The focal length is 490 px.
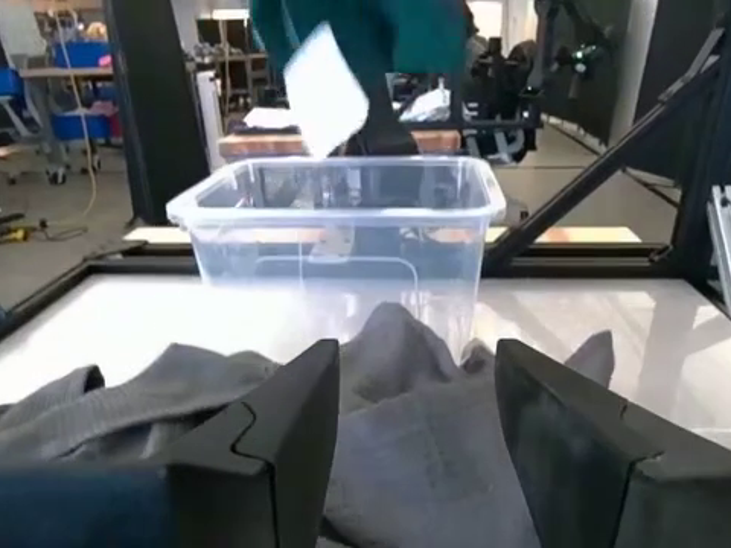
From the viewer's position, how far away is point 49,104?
4569mm

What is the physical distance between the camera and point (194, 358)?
350 millimetres

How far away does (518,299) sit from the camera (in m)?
0.533

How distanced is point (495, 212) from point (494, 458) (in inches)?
6.41

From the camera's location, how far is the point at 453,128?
1711 mm

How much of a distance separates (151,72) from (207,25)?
189.8 cm

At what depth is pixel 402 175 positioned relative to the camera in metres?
0.503

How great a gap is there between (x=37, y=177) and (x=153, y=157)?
2.414 m

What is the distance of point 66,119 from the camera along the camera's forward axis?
4.622 metres

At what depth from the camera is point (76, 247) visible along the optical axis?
10.650 ft

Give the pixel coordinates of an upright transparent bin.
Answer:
(338, 229)

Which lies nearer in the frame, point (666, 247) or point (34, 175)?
point (666, 247)

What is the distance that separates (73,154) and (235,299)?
5.317 metres

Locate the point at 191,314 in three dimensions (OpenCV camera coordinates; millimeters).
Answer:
(-185, 43, 530)

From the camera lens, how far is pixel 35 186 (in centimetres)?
469.3

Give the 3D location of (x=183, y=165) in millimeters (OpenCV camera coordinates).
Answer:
(-1269, -761, 3484)

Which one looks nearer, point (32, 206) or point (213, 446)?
point (213, 446)

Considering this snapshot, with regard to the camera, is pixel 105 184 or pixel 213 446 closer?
pixel 213 446
